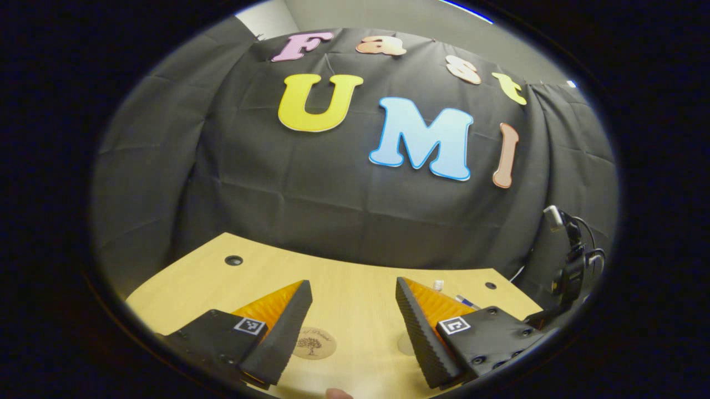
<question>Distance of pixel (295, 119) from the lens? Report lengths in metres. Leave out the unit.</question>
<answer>0.657</answer>
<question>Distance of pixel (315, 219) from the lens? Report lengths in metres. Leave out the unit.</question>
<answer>0.695</answer>
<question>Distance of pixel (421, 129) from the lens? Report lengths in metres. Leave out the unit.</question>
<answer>0.629</answer>
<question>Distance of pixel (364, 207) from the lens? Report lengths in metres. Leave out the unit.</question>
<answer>0.689</answer>
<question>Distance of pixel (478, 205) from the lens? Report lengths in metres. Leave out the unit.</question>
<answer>0.652</answer>
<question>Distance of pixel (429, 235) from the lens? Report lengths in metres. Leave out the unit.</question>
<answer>0.690</answer>
